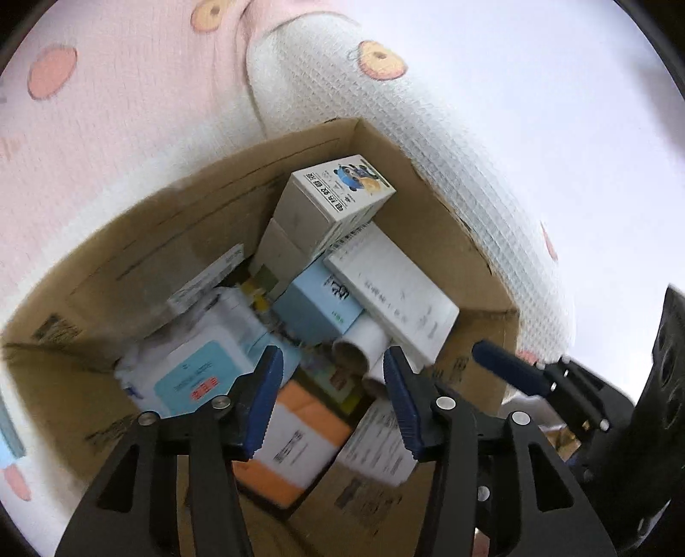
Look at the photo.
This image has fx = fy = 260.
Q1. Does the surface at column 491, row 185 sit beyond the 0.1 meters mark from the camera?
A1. Yes

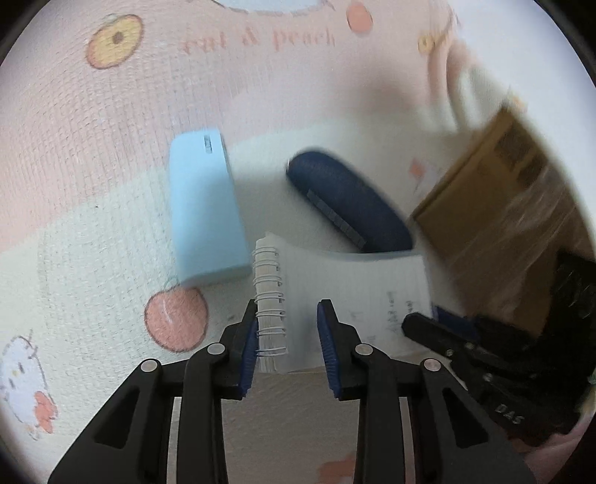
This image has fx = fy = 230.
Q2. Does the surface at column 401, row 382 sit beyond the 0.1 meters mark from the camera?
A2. No

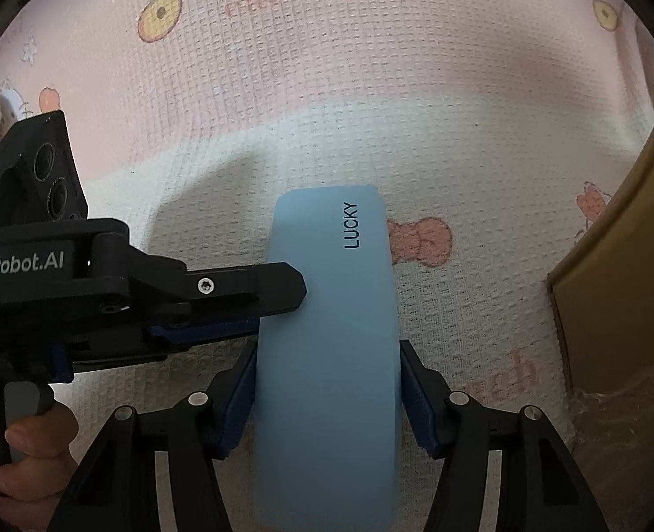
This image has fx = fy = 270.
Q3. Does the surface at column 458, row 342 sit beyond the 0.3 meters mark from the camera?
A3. No

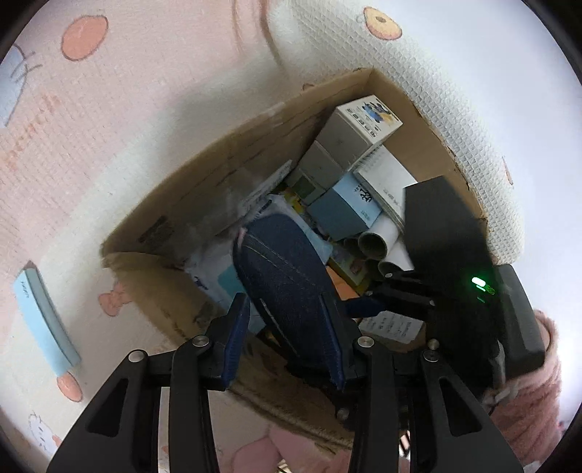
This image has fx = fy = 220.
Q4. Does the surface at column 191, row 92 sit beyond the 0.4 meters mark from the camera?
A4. No

